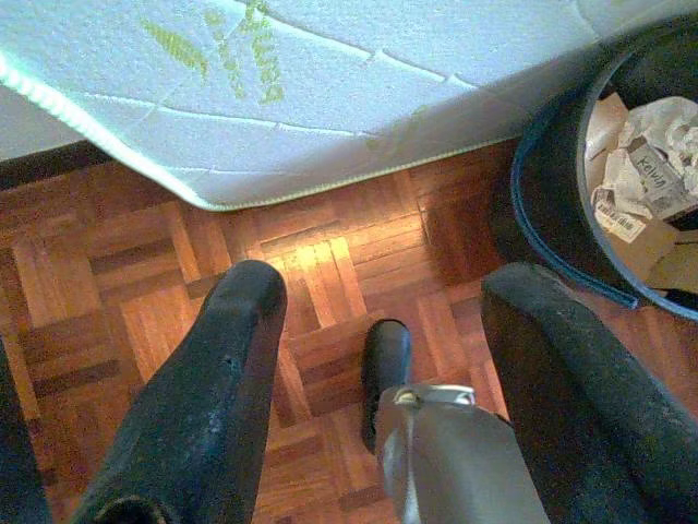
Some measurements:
Input: Which one's nearer, the spot at (644, 370) or the spot at (34, 388)?
Output: spot at (644, 370)
Input: Using depth, how far is the spot at (34, 388) from the spot at (470, 171) (metres)?
Output: 0.718
Input: What's the camera depth reading for the spot at (354, 75) (metres)?
Output: 0.309
Input: State how much farther from the camera the spot at (470, 171) is than the spot at (674, 122). [metres]
Output: 0.165
